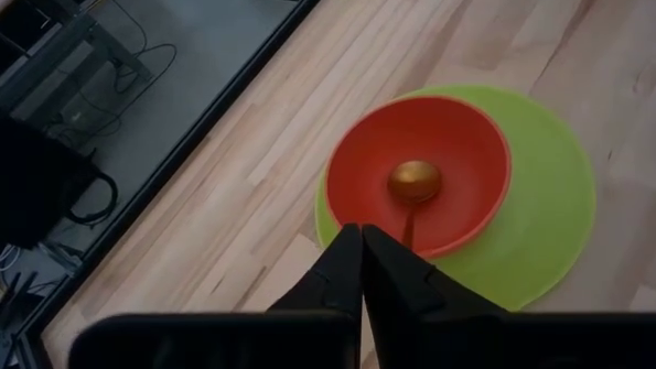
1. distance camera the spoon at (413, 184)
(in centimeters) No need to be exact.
34 centimeters
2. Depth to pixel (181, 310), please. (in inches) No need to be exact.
16 inches
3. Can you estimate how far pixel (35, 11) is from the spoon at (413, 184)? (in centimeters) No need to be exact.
291 centimeters
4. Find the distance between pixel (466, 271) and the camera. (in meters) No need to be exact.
0.31 meters
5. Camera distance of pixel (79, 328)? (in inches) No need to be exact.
18 inches
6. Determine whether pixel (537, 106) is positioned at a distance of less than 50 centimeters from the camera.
Yes
